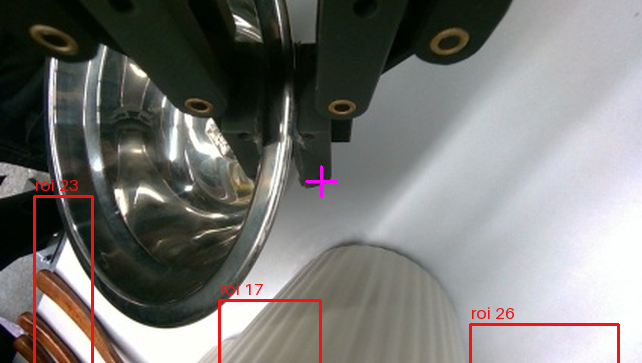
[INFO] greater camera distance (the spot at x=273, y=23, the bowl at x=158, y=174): The bowl at x=158, y=174.
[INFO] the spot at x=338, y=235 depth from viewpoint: 16.4 cm.
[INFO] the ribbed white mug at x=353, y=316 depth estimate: 9.7 cm.
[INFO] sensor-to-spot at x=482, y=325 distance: 15.0 cm.
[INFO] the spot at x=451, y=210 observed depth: 14.6 cm.
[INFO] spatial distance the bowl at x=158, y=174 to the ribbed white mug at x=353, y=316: 13.3 cm.
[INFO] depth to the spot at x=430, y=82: 14.0 cm.
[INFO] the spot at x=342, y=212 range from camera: 16.1 cm.
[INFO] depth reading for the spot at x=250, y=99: 7.7 cm.
